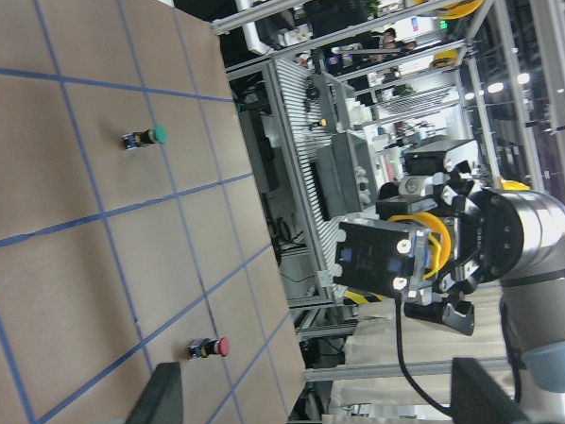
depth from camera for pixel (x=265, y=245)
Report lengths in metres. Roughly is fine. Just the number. 1.29
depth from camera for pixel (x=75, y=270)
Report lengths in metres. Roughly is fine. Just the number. 0.66
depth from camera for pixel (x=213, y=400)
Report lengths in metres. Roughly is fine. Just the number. 0.89
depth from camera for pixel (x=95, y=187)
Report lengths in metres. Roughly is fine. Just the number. 0.74
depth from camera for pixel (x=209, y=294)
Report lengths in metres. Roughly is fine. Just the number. 0.97
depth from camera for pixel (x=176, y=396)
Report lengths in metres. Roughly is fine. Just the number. 0.13
